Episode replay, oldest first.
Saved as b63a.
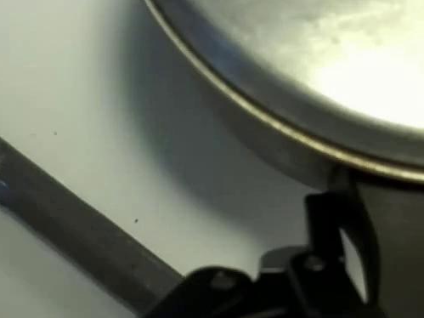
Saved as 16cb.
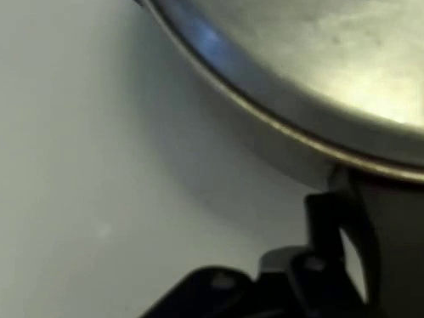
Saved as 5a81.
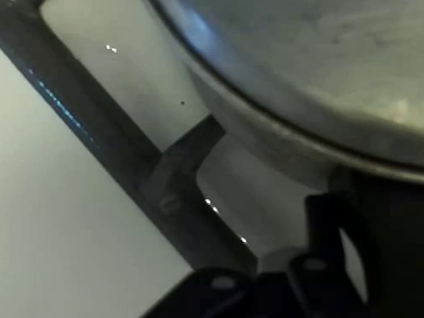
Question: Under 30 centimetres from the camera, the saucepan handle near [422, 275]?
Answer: Yes.

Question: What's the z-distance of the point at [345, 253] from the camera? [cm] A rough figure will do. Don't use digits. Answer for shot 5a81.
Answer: Thirteen centimetres.

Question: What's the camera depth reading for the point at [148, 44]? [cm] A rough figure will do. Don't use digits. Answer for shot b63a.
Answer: Twenty-six centimetres.

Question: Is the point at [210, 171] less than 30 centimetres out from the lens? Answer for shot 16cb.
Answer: Yes.

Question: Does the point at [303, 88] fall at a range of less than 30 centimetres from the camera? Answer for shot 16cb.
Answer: Yes.

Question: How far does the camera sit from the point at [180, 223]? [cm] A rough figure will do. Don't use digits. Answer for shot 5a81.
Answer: Twenty-two centimetres.

